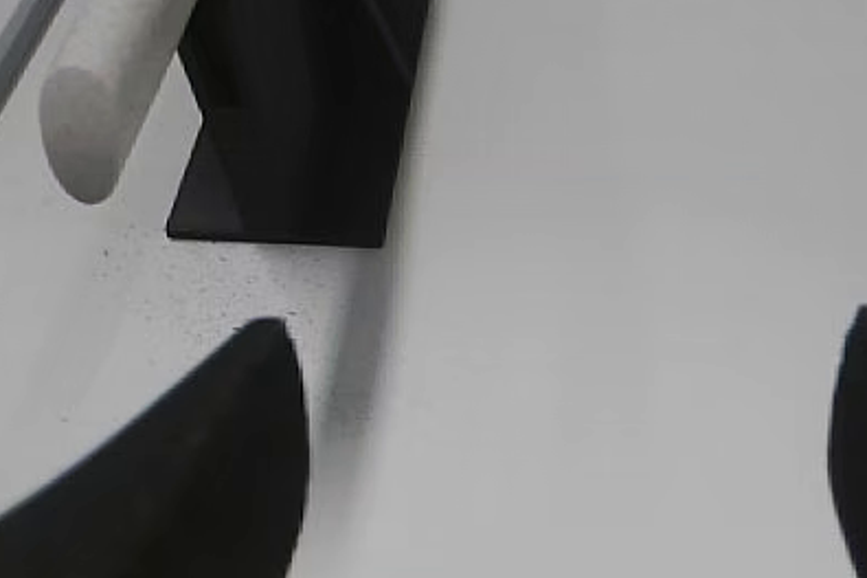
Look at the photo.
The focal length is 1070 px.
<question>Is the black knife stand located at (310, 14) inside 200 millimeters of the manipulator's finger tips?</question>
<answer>No</answer>
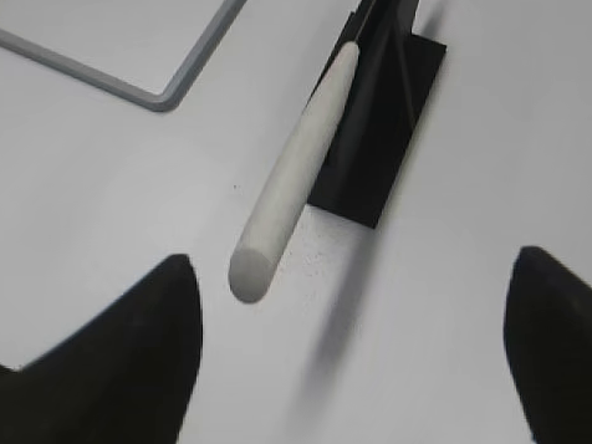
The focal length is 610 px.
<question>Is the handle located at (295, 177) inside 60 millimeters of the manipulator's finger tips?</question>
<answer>No</answer>
